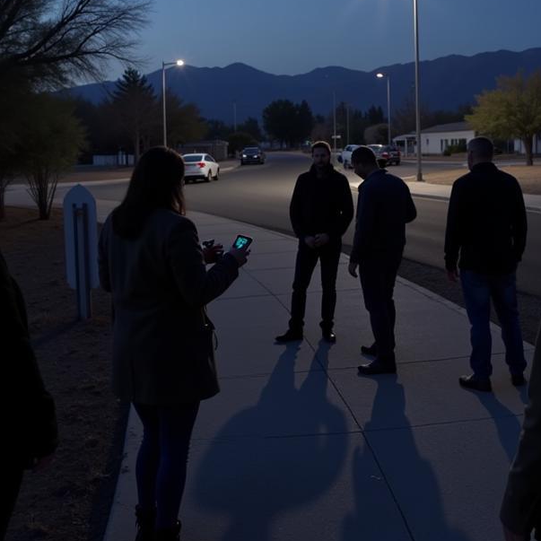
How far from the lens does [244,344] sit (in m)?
7.61

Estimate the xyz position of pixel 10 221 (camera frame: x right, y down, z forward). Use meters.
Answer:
(-7.44, -1.44, 24.14)

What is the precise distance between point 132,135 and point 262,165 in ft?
51.0

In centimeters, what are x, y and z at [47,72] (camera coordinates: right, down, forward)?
(-550, -492, 2047)

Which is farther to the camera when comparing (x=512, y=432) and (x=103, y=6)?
(x=103, y=6)

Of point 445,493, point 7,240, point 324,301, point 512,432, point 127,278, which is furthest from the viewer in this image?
point 7,240

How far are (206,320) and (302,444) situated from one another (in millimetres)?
1581

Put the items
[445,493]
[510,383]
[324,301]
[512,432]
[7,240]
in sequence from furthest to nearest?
[7,240] → [324,301] → [510,383] → [512,432] → [445,493]

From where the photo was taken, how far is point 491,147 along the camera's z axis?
567cm

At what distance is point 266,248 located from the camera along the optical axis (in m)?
14.6

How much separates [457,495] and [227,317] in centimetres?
493

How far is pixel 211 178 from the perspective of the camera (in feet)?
143

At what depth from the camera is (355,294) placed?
32.3ft

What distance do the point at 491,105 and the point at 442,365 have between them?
4451 centimetres

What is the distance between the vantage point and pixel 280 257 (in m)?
13.2

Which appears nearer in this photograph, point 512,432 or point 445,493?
point 445,493

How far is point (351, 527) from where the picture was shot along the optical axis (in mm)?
3962

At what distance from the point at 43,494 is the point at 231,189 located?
31.4m

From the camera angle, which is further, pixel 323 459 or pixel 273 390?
pixel 273 390

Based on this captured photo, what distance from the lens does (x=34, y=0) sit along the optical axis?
19.8 metres

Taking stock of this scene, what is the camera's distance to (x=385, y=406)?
565cm

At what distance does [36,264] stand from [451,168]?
38.1m

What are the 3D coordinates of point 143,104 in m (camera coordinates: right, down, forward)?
(-11.18, -14.70, 72.76)
